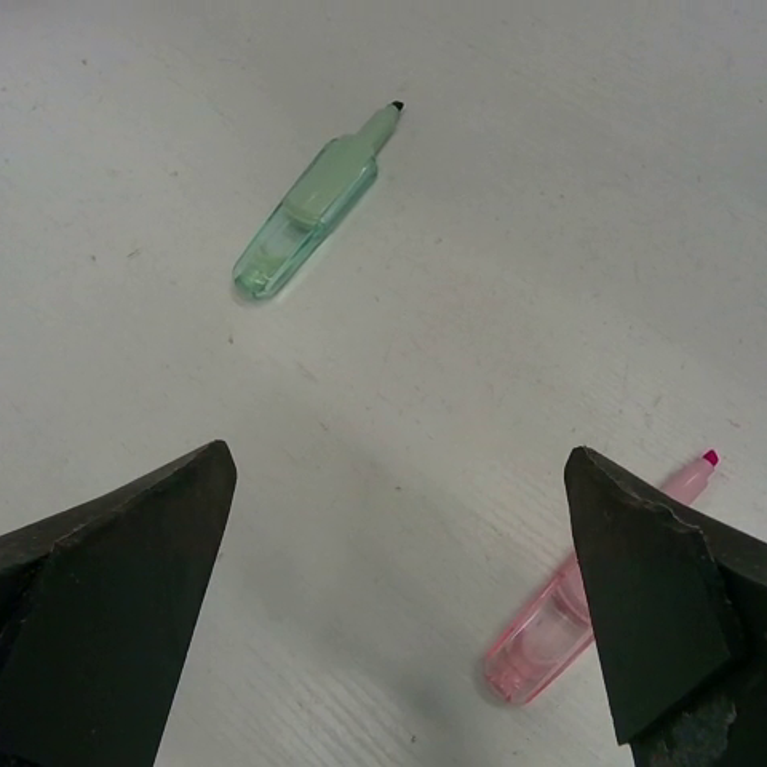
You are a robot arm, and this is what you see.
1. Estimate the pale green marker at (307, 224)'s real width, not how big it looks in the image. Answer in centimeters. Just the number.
2.7
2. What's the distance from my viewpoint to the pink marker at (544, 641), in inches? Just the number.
8.4
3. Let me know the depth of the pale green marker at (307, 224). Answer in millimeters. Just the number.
270
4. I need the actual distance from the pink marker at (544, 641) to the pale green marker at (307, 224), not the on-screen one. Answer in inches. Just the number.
7.5
